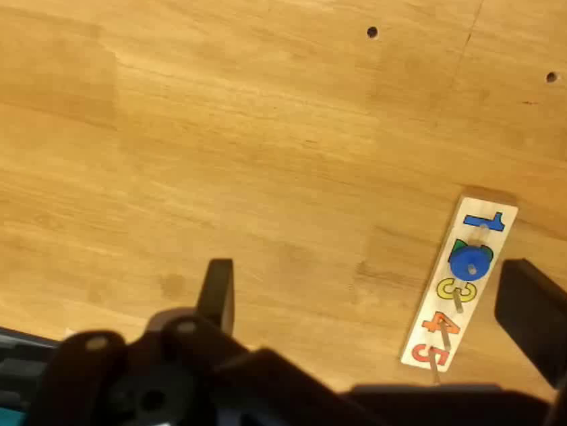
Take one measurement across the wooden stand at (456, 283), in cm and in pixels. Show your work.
Actual span ≈ 5.7 cm
Edges: (431, 274), (481, 293)
Apparent span = √((481 − 431)² + (293 − 274)²) = 53 px
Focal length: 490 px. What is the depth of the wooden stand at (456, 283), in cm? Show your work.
Distance from the camera = focal length × actual span ÷ apparent span = 490 × 5.7 ÷ 53 = 52.7 cm
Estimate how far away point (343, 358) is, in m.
0.592
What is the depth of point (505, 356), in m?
0.560
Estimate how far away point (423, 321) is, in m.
0.550
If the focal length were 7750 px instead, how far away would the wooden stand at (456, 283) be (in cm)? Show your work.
Distance from the camera = focal length × actual span ÷ apparent span = 7750 × 5.7 ÷ 53 = 833.5 cm
